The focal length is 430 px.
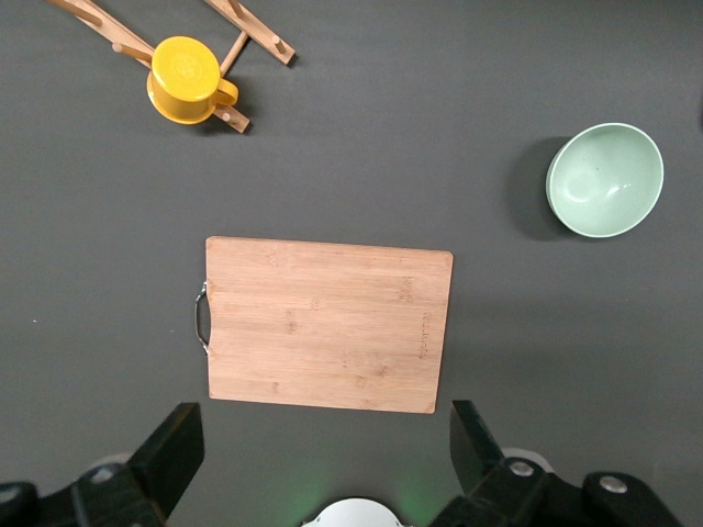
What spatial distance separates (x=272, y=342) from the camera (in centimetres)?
60.4

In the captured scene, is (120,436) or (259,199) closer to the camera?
(259,199)

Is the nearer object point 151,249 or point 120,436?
point 151,249

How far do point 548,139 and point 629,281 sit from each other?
0.23 m

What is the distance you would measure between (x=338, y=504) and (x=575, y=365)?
41.4 cm

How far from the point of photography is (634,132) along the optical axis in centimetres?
49.6

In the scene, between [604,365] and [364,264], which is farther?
[604,365]

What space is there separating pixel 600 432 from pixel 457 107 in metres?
0.52

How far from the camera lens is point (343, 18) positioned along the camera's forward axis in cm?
52.0

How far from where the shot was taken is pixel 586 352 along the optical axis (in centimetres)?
60.9

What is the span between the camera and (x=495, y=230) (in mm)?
574

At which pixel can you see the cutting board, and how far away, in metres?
(327, 323), 0.596 metres

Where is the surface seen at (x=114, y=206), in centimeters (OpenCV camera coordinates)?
(-32.7, -8.3, 57.6)

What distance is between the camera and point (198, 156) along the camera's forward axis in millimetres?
560

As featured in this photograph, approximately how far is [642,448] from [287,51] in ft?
2.48

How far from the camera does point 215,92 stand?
0.46m

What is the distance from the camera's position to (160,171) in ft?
1.85

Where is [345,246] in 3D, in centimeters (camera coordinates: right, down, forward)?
(-1.3, -2.9, 57.1)
